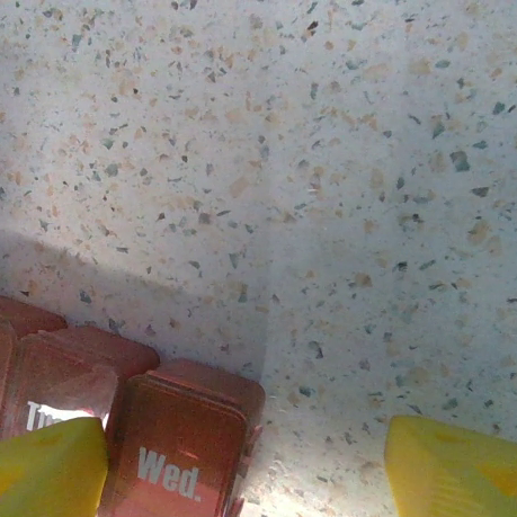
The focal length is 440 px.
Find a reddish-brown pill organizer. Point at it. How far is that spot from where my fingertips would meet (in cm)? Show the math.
Where the fingertips would meet: pixel (244, 438), depth ≈ 9.3 cm
Reddish-brown pill organizer: pixel (70, 372), depth ≈ 9.6 cm
Forward = object depth − fingertip depth = 9.6 − 9.3 = 0.3 cm
Right of the fingertips ≈ -3.8 cm
Down from the fingertips ≈ -1.3 cm
Distance = √(forward² + right² + down²) = √(0.3² + (-3.8)² + (-1.3)²) = 4.0 cm
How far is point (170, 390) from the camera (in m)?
0.091
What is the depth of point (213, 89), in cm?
10.7
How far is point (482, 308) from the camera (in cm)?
9.4
